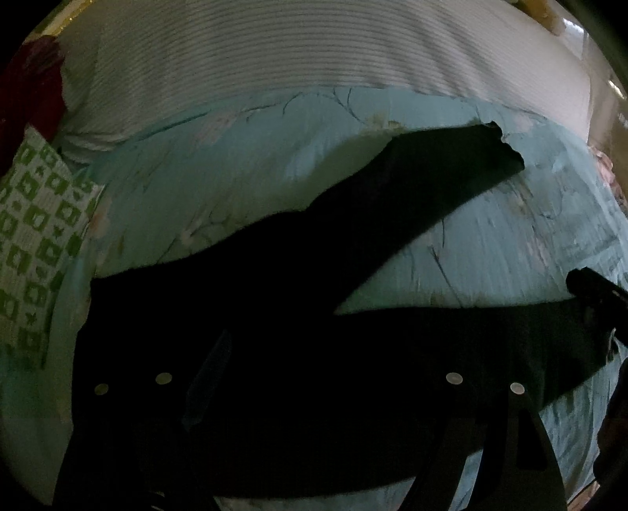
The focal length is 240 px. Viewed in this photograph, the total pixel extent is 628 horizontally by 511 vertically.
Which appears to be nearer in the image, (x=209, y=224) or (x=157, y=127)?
(x=209, y=224)

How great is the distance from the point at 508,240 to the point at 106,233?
21.25 inches

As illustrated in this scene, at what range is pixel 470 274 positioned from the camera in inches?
7.81

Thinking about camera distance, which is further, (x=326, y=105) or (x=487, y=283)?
(x=326, y=105)

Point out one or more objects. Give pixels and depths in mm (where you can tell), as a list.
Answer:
- dark red cloth (28,87)
- white ribbed blanket (294,43)
- light blue flowered bedspread (243,157): 280 mm

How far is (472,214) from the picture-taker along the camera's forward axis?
23.5cm

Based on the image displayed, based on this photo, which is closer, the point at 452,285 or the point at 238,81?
the point at 452,285

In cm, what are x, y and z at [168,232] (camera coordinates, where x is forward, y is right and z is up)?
(24.7, -16.8, 3.5)

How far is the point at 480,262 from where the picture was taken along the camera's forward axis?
0.671ft

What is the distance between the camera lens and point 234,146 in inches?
11.35

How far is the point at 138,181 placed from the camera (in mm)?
289

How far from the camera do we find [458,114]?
29.5 centimetres

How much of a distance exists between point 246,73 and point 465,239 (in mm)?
392

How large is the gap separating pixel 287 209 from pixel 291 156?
3.10 inches

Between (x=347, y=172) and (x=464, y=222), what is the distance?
0.485 feet

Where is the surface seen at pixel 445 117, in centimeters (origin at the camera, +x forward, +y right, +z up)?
(29.1, 21.2, 23.1)

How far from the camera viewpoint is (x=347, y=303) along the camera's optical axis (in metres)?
0.200

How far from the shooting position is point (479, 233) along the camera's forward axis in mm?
222
